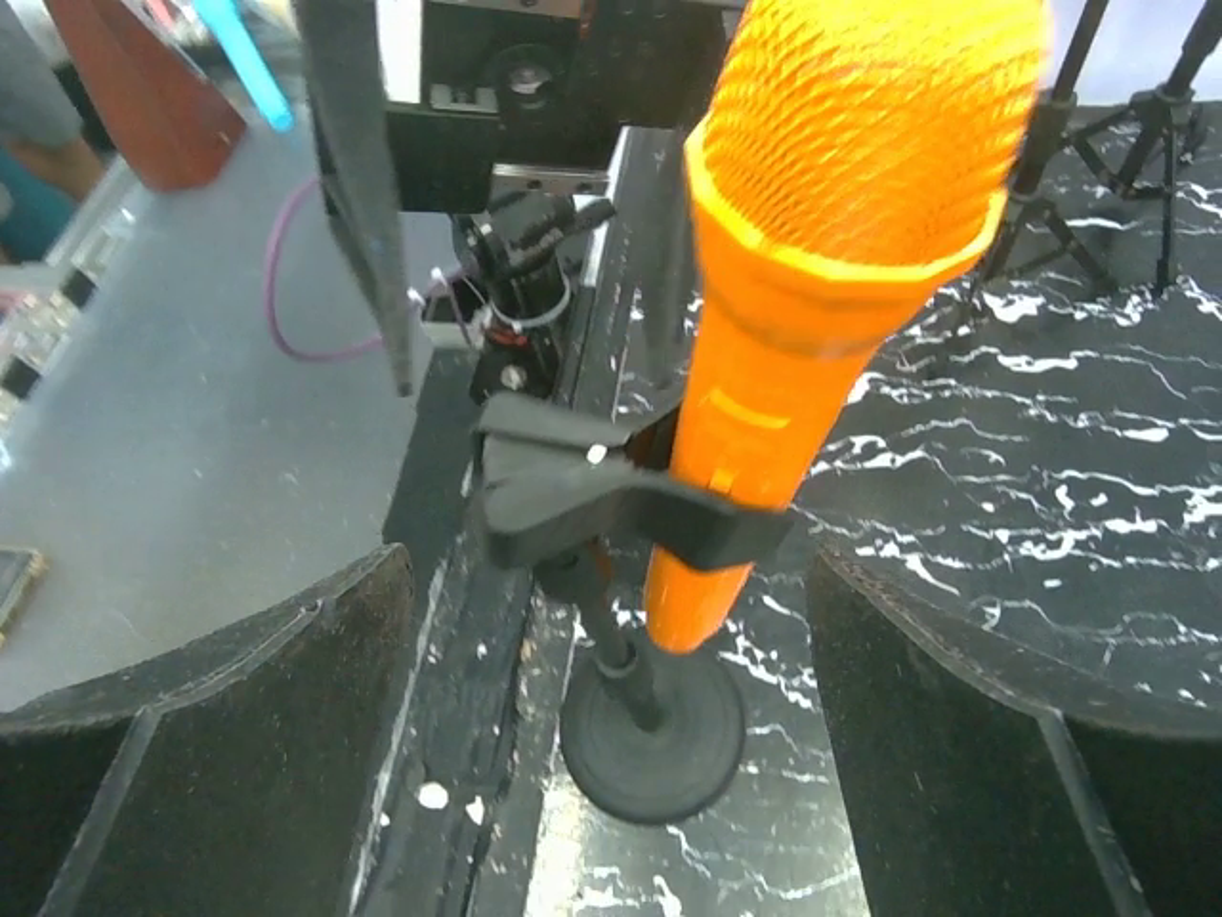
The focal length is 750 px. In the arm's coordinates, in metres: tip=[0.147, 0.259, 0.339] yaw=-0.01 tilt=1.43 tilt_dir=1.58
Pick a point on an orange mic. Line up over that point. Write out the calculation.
Orange mic: at (850, 151)
Spot straight below the gripper: (676, 804)
Gap right in the image ~ 0.042 m
Gap up in the image ~ 0.027 m
Image right, in the arm's axes = (cos(yaw), sin(yaw)) = (cos(-0.01), sin(-0.01)) = (1.000, -0.010)
Image up, in the arm's axes = (-sin(yaw), cos(yaw)) = (0.010, 1.000)
Move = gap right * image right + gap up * image up = 0.042 * (1.000, -0.010) + 0.027 * (0.010, 1.000) = (0.042, 0.027) m
Target = tip + move = (0.147, 0.259) + (0.042, 0.027) = (0.189, 0.286) m
Length of the move = sqrt(0.042**2 + 0.027**2) = 0.050 m
Lined up to begin with (within 0.02 m)? 0.050 >= 0.02, so no
